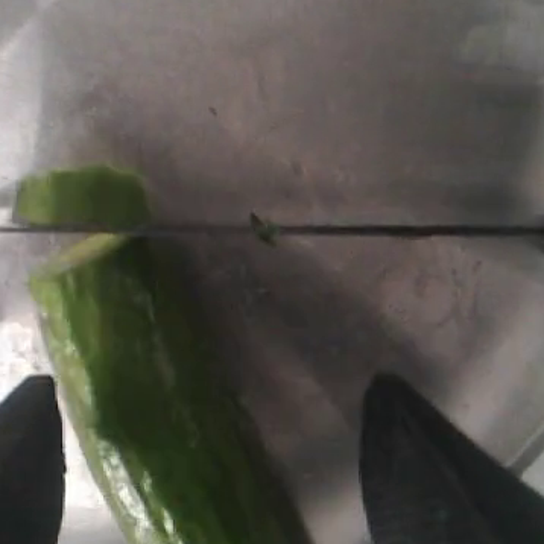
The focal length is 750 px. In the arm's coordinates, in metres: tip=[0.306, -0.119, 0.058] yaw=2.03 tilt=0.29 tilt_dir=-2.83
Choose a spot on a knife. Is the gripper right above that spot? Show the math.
Knife: pixel (178, 228)
Spot straight below the gripper: (209, 403)
Gap right in the picture: about -0.005 m
Gap up in the picture: about 0.029 m
Picture right, in the arm's axes = (cos(yaw), sin(yaw)) = (cos(2.03), sin(2.03)) = (-0.443, 0.896)
Picture up, in the arm's axes = (-sin(yaw), cos(yaw)) = (-0.896, -0.443)
Move = gap right * picture right + gap up * picture up = -0.005 * (-0.443, 0.896) + 0.029 * (-0.896, -0.443) = (-0.024, -0.017) m
Goal = tip + move = (0.306, -0.119) + (-0.024, -0.017) = (0.282, -0.136) m
Distance to move = sqrt((-0.024)^2 + (-0.017)^2) = 0.029 m
Lined up (within 0.02 m)? 0.029 >= 0.02, so no
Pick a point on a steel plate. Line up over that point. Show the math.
Steel plate: pixel (374, 69)
Spot straight below the gripper: (209, 403)
Gap right in the picture: about 0.033 m
Gap up in the picture: about 0.061 m
Picture right, in the arm's axes = (cos(yaw), sin(yaw)) = (cos(2.03), sin(2.03)) = (-0.443, 0.896)
Picture up, in the arm's axes = (-sin(yaw), cos(yaw)) = (-0.896, -0.443)
Move = gap right * picture right + gap up * picture up = 0.033 * (-0.443, 0.896) + 0.061 * (-0.896, -0.443) = (-0.069, 0.003) m
Goal = tip + move = (0.306, -0.119) + (-0.069, 0.003) = (0.237, -0.116) m
Distance to move = sqrt((-0.069)^2 + 0.003^2) = 0.069 m
Lined up to begin with (within 0.02 m)? 0.069 >= 0.02, so no
